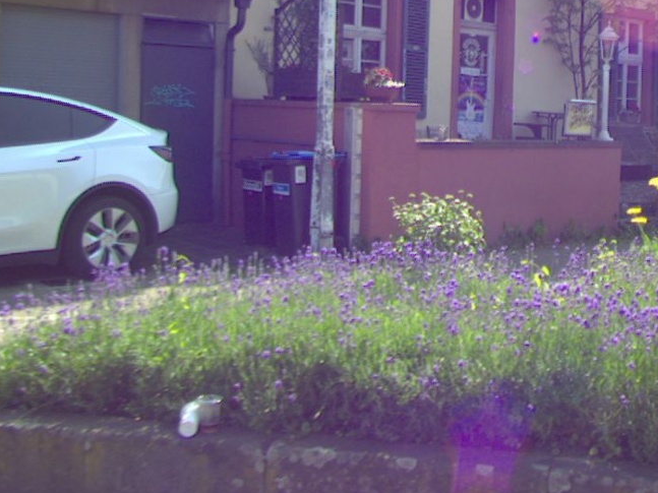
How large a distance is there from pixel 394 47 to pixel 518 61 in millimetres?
2572

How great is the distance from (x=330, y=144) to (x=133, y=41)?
2.99 metres

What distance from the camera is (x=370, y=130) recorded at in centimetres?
1034

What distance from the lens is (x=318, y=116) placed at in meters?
10.1

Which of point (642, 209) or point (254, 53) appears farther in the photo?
point (254, 53)

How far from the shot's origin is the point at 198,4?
12.1 m

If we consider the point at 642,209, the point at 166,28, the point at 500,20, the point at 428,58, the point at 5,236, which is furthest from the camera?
the point at 500,20

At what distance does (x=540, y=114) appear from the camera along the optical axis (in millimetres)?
15773

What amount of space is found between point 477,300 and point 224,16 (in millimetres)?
5456

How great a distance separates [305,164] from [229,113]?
8.12 feet

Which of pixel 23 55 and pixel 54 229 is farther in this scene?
pixel 23 55

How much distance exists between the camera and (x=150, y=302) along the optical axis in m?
8.30

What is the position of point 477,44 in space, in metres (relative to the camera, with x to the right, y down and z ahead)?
(2.28, -2.98, 15.18)

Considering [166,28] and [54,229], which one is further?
[166,28]

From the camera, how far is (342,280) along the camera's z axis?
16.2 ft

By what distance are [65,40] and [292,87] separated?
246 centimetres

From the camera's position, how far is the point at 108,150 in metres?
9.16

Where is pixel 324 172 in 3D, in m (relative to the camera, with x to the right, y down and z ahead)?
(-0.02, -0.71, 10.05)

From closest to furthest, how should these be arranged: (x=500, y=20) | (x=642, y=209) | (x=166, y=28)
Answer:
1. (x=642, y=209)
2. (x=166, y=28)
3. (x=500, y=20)

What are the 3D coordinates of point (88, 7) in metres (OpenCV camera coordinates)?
(-2.57, -2.52, 11.34)

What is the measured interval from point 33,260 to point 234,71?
442cm

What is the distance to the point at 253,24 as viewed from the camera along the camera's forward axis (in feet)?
41.2

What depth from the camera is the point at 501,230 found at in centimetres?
1149
